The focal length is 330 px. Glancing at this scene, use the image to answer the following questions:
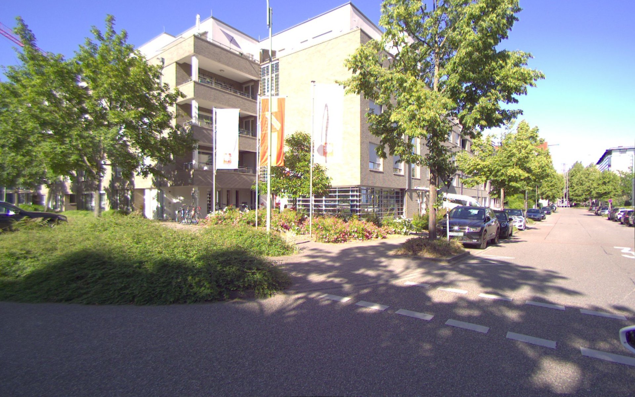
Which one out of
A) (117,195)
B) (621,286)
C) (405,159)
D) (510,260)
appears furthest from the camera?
(117,195)

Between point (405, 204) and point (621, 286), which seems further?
point (405, 204)

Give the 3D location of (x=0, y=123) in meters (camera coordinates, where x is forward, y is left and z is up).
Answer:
(17.74, 17.39, 4.04)

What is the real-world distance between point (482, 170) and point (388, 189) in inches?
269

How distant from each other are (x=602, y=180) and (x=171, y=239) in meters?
70.1

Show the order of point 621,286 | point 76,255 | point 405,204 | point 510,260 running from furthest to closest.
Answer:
point 405,204 > point 510,260 > point 621,286 > point 76,255

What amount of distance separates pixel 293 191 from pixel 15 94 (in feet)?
45.5

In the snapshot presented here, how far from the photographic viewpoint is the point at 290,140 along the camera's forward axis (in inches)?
648

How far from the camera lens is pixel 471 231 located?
12328 mm

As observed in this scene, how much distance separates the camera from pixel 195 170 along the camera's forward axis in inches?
872

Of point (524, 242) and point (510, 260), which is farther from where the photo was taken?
point (524, 242)

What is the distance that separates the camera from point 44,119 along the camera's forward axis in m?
14.3

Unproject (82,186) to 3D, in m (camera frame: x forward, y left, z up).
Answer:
(34.17, 24.88, 1.50)

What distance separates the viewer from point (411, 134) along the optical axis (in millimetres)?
9261

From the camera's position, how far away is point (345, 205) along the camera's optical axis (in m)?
22.1

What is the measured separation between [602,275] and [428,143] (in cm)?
563

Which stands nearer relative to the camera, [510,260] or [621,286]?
[621,286]

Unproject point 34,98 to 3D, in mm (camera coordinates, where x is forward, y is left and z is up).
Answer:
(14553, 12772, 4383)

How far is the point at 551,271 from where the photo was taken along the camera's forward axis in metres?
7.73

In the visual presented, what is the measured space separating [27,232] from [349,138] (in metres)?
17.5

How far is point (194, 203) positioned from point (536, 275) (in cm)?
2015

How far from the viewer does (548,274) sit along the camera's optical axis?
7.35 metres

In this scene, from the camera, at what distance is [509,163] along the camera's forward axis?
853 inches
